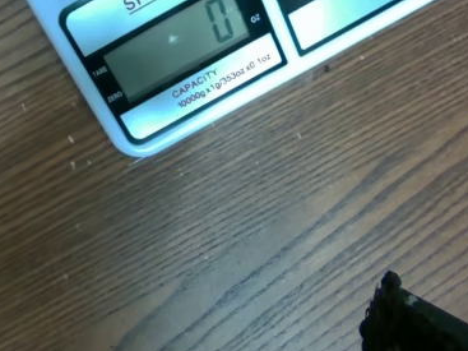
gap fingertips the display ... 92 mm
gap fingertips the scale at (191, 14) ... 100 mm
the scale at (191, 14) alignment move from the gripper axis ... right 5 mm; up 53 mm
